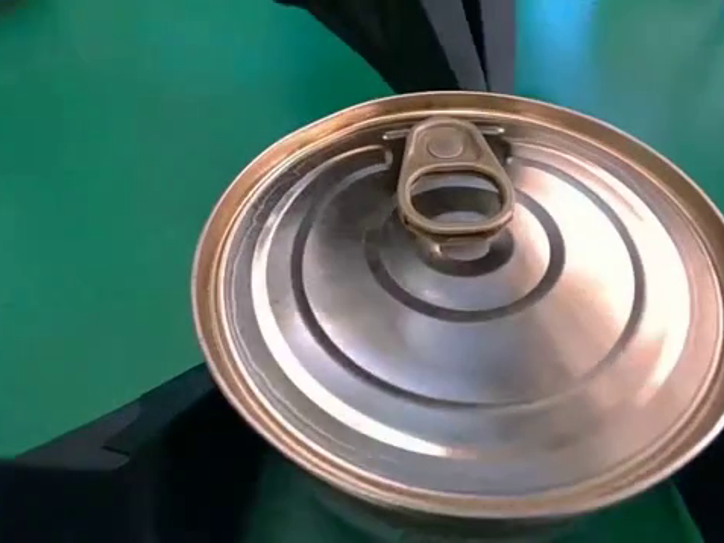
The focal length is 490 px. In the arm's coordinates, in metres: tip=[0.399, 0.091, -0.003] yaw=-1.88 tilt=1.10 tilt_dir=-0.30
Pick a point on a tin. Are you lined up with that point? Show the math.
Tin: pixel (472, 285)
Going straight down, the gripper lands at: (461, 356)
Gap right in the picture ≈ -0.001 m
Gap up in the picture ≈ -0.011 m (measured parallel to the ground, though from here the point appears above the landing spot)
Picture right, in the arm's axes = (cos(yaw), sin(yaw)) = (cos(-1.88), sin(-1.88)) = (-0.304, -0.953)
Picture up, in the arm's axes = (-sin(yaw), cos(yaw)) = (0.953, -0.304)
Move = gap right × picture right + gap up × picture up = -0.001 × (-0.304, -0.953) + (-0.011) × (0.953, -0.304) = (-0.010, 0.004) m
Goal = tip + move = (0.399, 0.091) + (-0.010, 0.004) = (0.389, 0.095) m
Distance to move = √((-0.010)² + 0.004²) = 0.011 m
Lined up (within 0.02 m)? 0.011 < 0.02, so yes
